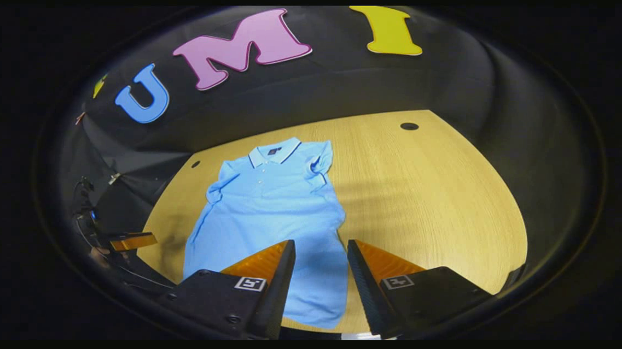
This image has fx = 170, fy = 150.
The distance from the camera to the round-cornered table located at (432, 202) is 25.4 cm.
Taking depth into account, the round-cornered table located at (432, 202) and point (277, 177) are 37.1 cm apart.
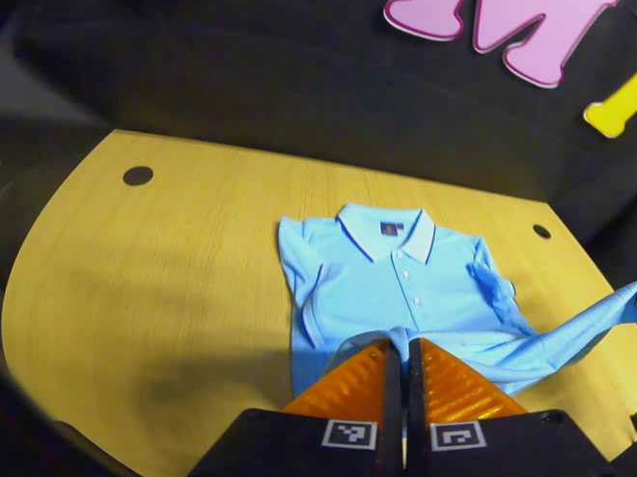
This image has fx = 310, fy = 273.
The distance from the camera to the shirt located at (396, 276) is 42.8 cm.
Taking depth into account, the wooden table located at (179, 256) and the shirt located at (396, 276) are 29.7 cm apart.
